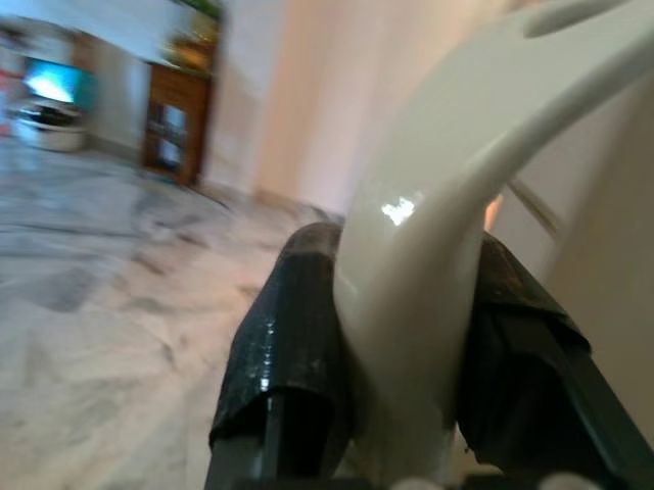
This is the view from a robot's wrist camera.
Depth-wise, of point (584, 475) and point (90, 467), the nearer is point (584, 475).
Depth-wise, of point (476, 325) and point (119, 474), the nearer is point (476, 325).
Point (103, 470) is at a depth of 87cm.
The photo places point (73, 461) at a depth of 87cm.
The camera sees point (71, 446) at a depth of 90cm.
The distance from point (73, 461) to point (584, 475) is 108cm.
